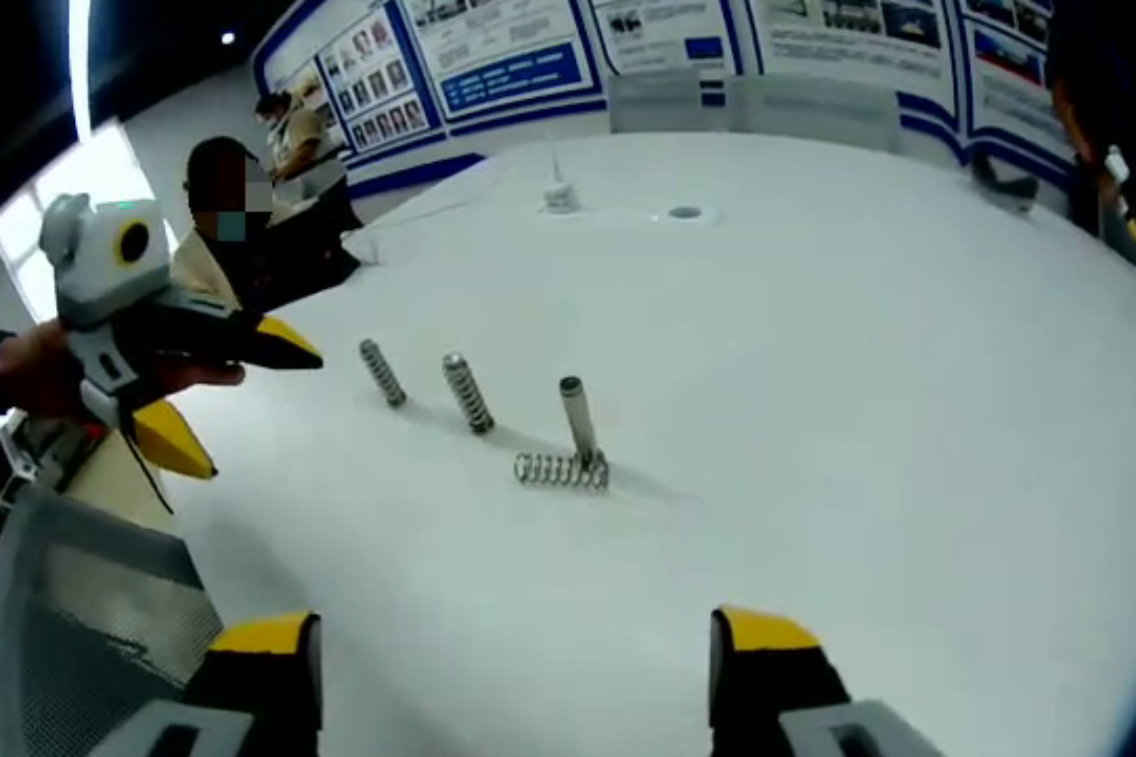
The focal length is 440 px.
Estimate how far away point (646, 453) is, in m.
0.24
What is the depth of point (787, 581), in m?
0.16
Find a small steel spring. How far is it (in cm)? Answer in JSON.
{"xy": [535, 468], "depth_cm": 25.1}
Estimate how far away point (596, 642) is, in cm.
17.0
